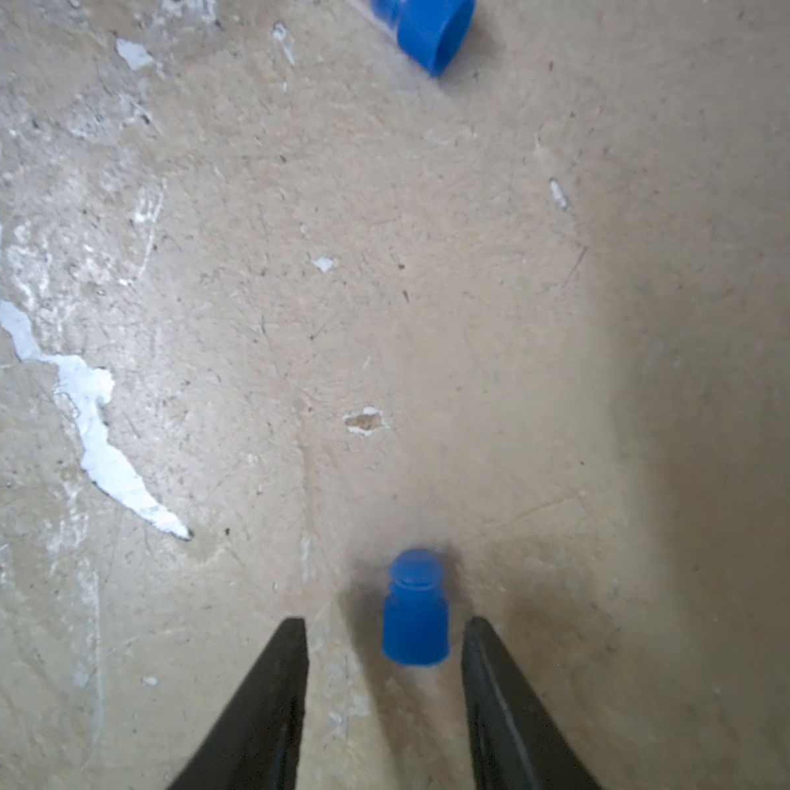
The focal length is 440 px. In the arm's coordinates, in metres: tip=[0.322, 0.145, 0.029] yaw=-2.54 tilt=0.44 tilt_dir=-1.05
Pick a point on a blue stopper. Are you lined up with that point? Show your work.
Blue stopper: pixel (417, 615)
Where the gripper would land: (383, 625)
Offset right in the picture ≈ 0.007 m
Offset up in the picture ≈ 0.004 m
Picture right, in the arm's axes = (cos(yaw), sin(yaw)) = (cos(-2.54), sin(-2.54)) = (-0.824, -0.566)
Picture up, in the arm's axes = (-sin(yaw), cos(yaw)) = (0.566, -0.824)
Move = offset right × picture right + offset up × picture up = 0.007 × (-0.824, -0.566) + 0.004 × (0.566, -0.824) = (-0.004, -0.007) m
Goal = tip + move = (0.322, 0.145) + (-0.004, -0.007) = (0.318, 0.138) m
Distance to move = √((-0.004)² + (-0.007)²) = 0.008 m
Lined up (within 0.02 m)? 0.008 < 0.02, so yes
